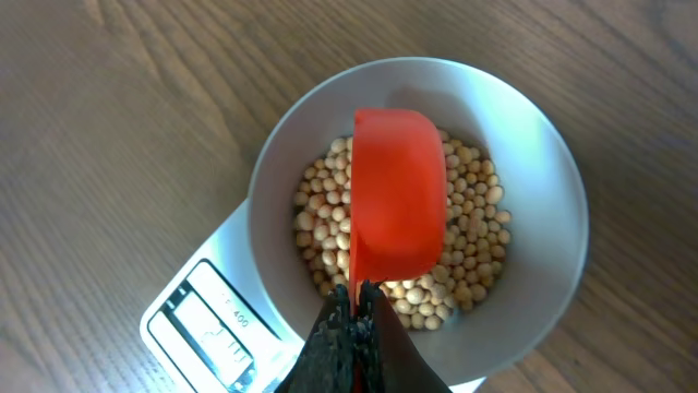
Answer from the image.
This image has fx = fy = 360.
Query: Longest visible extent of the scoop at (x=398, y=165)? Answer in a sentence.
Result: The real-world length of the scoop at (x=398, y=165) comes to approximately 5.6 cm.
Query: Width of the scoop at (x=398, y=165) please. Answer in a sentence.
Result: The real-world width of the scoop at (x=398, y=165) is close to 2.9 cm.
